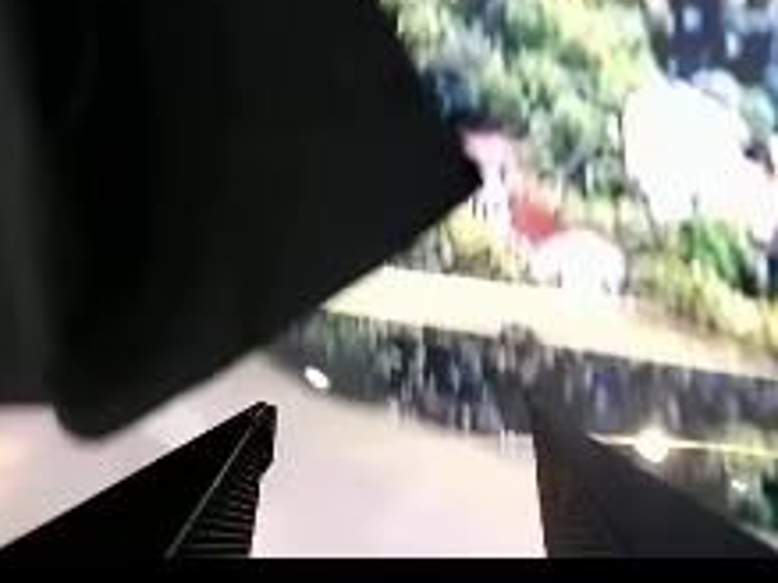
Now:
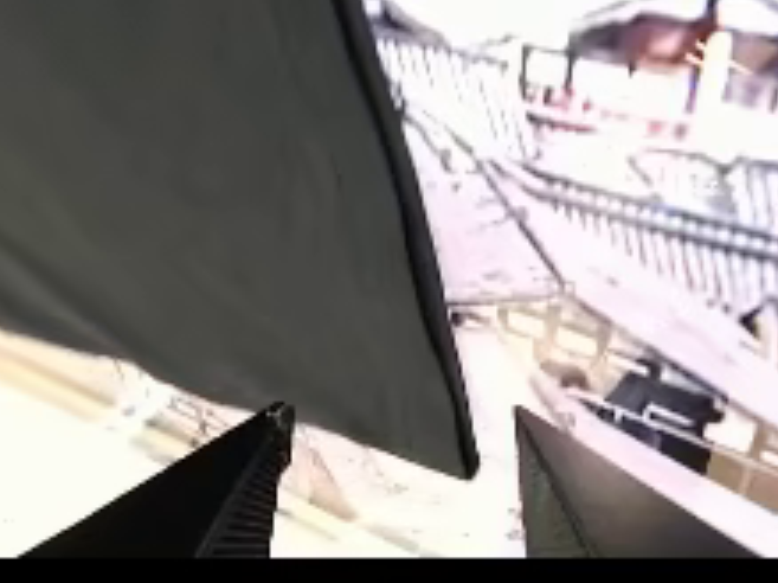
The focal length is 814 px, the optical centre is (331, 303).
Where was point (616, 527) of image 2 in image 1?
on the gripper
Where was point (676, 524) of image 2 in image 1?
on the gripper
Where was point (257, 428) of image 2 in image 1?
on the gripper
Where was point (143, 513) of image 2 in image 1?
on the gripper
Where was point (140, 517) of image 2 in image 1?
on the gripper
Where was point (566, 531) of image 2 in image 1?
on the gripper
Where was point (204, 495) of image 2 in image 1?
on the gripper
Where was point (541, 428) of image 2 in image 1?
on the gripper
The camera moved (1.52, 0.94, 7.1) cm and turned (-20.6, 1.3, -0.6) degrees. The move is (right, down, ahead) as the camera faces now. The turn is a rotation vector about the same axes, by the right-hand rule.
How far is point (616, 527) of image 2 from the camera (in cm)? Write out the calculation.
Same point in image 1: it moves with the camera, so can't triangulate
Depth by eye ≈ 11.1 cm
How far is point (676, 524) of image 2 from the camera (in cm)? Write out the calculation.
Same point in image 1: it moves with the camera, so can't triangulate
Depth by eye ≈ 11.2 cm
